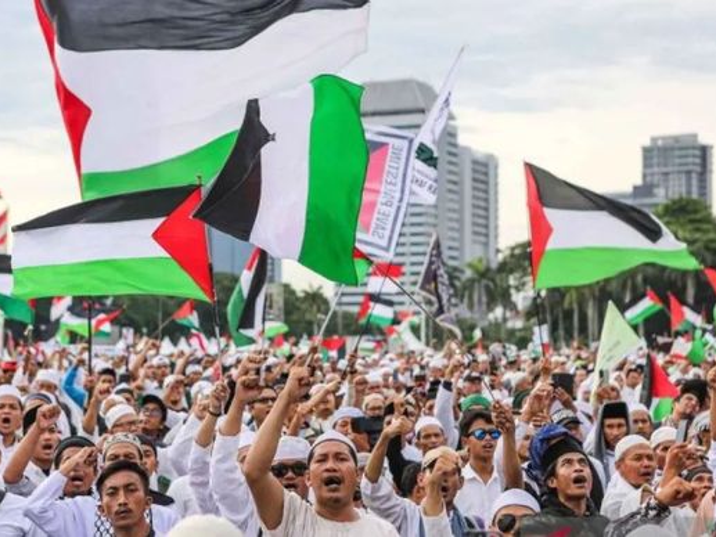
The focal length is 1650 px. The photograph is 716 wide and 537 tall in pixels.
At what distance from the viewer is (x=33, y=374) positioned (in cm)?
1866

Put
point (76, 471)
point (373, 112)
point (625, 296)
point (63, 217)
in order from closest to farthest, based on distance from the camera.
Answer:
1. point (76, 471)
2. point (63, 217)
3. point (373, 112)
4. point (625, 296)

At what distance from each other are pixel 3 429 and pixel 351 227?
9.20 feet

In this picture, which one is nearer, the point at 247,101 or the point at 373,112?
the point at 247,101

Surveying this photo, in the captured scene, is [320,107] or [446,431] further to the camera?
[446,431]

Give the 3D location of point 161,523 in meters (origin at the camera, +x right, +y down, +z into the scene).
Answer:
(-0.90, 1.17, 7.58)

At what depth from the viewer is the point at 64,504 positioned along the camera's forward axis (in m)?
7.72

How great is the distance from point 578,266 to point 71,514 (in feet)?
24.8

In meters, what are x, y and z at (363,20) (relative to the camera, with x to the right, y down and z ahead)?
(0.03, -1.40, 9.32)

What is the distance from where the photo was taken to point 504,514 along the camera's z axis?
713 centimetres

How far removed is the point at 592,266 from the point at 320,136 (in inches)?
231

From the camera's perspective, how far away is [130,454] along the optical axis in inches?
290

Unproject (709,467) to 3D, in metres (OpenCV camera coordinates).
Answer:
(1.91, 1.08, 9.02)

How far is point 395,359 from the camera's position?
98.0 ft

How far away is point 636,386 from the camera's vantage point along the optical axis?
17327 mm

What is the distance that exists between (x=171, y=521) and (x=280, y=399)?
1.55 meters

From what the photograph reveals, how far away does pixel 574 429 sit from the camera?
10.7 meters

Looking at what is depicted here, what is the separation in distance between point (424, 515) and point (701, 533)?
1553 millimetres

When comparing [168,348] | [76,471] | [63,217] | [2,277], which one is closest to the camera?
[76,471]

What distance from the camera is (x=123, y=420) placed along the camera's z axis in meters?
10.5

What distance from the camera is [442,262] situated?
28060 millimetres

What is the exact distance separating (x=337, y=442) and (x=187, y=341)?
32981mm

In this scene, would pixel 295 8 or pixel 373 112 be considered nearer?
pixel 295 8
